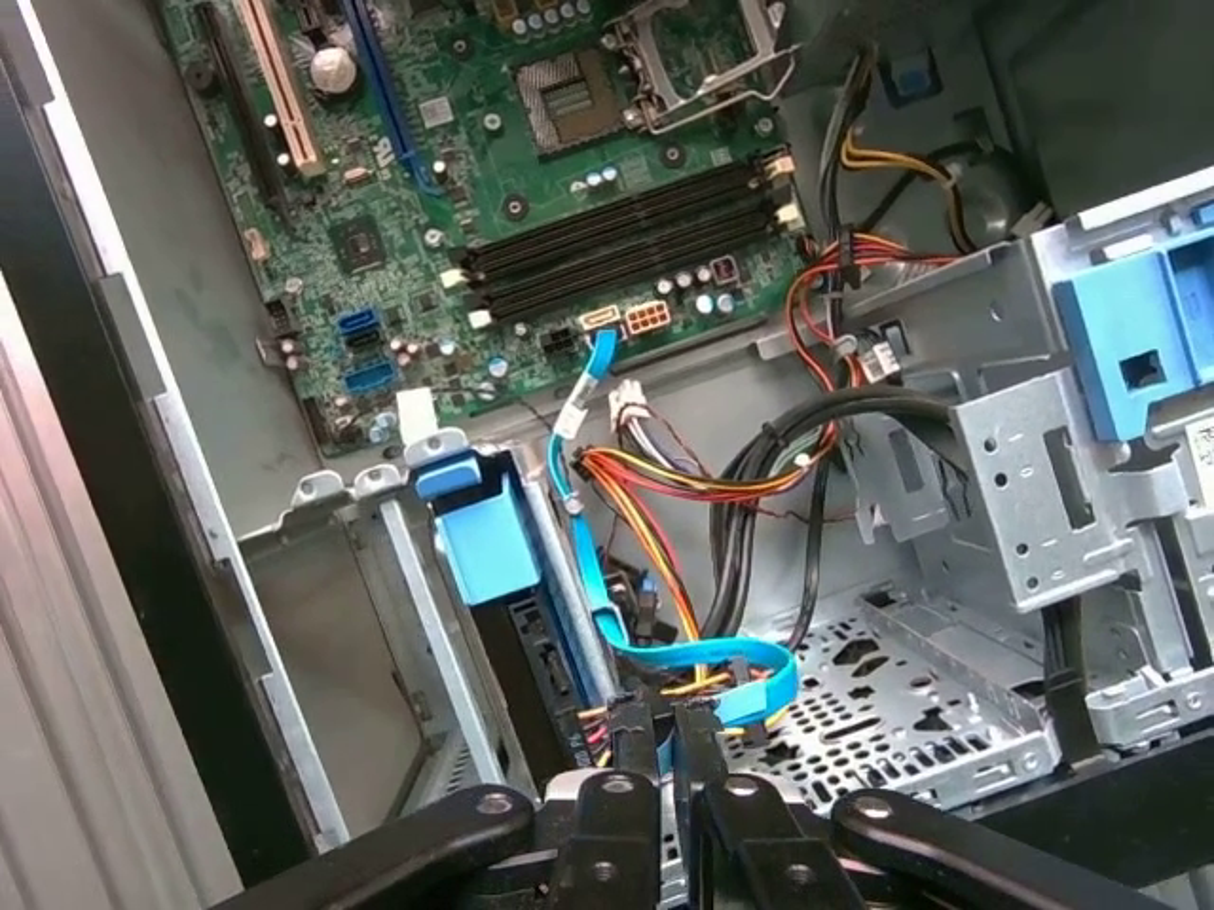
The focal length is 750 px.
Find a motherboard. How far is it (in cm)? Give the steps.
Pixel: (475, 184)
Endpoints: (237, 228), (792, 196)
Size in the image = √((792 - 237)² + (228 - 196)²) = 556 px
True size ≈ 24.8 cm
Depth = focal length · true size / size in the image = 750 · 24.8 / 556 = 33.5 cm
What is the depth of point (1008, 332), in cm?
22.7
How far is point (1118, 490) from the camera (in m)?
0.21
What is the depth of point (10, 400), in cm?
35.2
